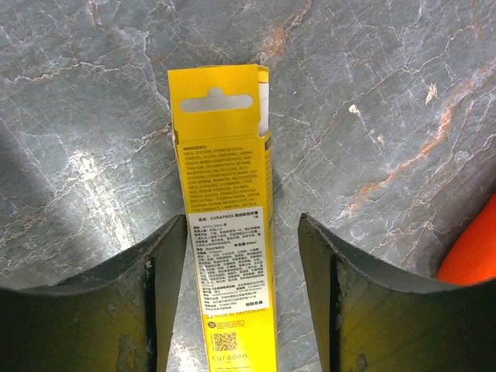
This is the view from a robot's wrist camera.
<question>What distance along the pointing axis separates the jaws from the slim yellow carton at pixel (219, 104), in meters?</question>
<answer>around 0.023 meters</answer>
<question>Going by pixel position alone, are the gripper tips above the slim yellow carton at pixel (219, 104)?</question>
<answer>no</answer>
